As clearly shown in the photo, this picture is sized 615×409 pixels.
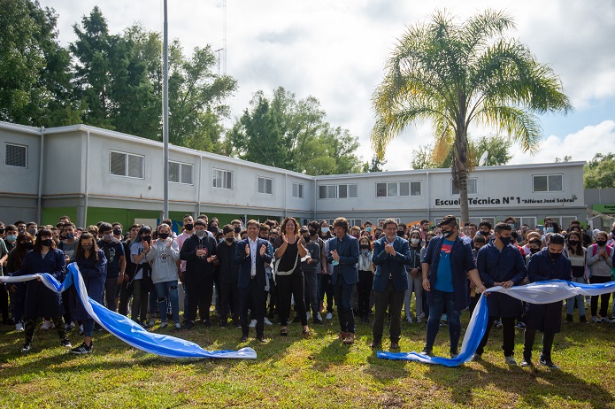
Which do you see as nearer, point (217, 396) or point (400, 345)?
point (217, 396)

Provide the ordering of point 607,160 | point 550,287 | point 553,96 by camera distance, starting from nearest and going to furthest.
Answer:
point 550,287, point 553,96, point 607,160

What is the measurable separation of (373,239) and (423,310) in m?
3.16

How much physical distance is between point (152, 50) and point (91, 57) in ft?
24.9

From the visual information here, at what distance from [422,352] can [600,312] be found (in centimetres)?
529

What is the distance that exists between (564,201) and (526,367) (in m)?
24.2

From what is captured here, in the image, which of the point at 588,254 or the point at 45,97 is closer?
the point at 588,254

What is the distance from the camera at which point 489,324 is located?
695 cm

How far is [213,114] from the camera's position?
1638 inches

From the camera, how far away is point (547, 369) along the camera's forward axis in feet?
20.8

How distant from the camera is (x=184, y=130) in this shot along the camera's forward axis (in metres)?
39.2

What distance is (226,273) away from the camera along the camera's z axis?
30.0ft

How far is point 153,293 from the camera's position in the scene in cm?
928

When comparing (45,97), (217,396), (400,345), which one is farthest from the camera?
(45,97)

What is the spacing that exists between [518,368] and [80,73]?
35.0 meters

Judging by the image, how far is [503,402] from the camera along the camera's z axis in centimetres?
516

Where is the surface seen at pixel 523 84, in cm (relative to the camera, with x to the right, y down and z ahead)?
(688, -382, 1523)

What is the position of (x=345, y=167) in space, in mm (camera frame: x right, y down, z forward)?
(4855, -4681, 60938)

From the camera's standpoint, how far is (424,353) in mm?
6894

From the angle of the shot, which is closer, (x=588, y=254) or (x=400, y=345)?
(x=400, y=345)

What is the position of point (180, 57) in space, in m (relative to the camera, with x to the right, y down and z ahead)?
(-11.18, -12.85, 41.92)

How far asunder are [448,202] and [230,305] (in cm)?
2266

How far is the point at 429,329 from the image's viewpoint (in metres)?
6.98
